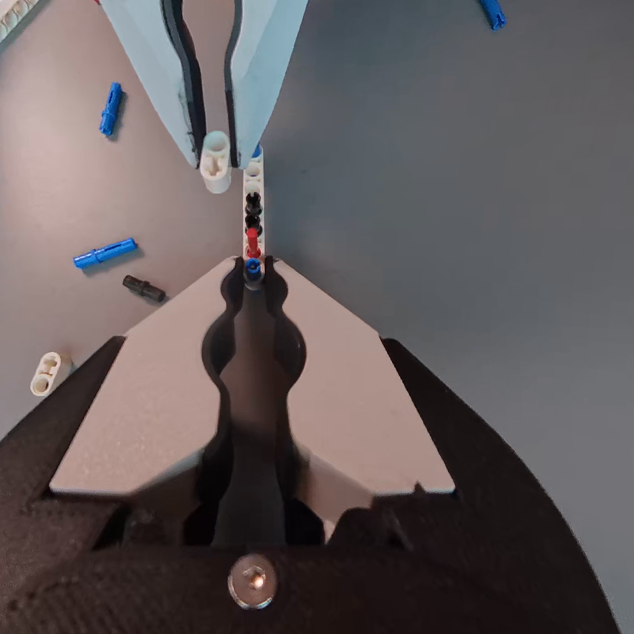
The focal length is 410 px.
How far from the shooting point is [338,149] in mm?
169

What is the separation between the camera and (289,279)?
11.7cm

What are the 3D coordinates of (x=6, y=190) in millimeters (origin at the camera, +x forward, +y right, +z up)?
(153, -132, 54)

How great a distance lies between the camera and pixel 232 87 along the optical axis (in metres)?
0.099

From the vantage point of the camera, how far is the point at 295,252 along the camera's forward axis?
6.21 inches

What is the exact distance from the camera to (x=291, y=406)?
8.0cm

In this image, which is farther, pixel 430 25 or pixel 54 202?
pixel 430 25

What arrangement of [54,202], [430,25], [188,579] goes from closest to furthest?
1. [188,579]
2. [54,202]
3. [430,25]

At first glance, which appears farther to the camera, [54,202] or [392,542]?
[54,202]

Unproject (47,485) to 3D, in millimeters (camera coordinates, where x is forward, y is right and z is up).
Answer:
(60, -43, -26)

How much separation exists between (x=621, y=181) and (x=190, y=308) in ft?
0.560

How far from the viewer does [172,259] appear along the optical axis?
153 mm

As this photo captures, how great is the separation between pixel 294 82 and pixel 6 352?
0.529 feet

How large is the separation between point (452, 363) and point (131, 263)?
0.124 metres

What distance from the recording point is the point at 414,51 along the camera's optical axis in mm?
183

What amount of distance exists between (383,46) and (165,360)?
173 mm

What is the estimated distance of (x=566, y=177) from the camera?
17.3 cm

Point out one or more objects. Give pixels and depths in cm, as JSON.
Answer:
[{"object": "spare connector", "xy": [46, 372], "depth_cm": 13.2}, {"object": "black pin", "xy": [144, 287], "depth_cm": 14.4}, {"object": "thin white beam", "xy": [254, 192], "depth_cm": 14.5}, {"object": "grey table", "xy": [455, 235], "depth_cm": 16.4}, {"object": "small white two-hole connector", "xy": [216, 163], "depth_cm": 11.1}, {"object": "loose white beam", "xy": [16, 4], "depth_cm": 16.7}]
